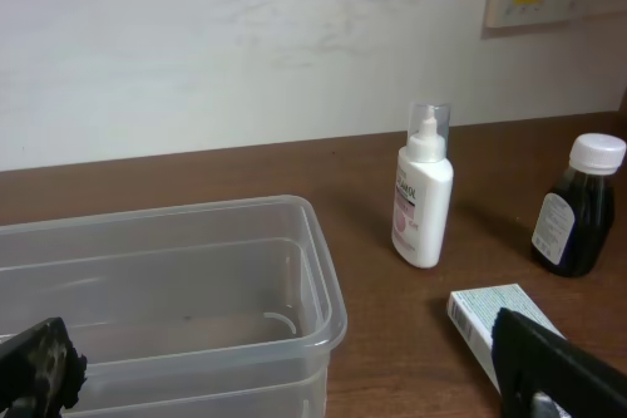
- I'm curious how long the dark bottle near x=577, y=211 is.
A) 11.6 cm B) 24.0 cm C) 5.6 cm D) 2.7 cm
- A
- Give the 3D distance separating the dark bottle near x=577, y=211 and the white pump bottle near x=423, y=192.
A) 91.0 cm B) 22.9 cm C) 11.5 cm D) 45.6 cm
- C
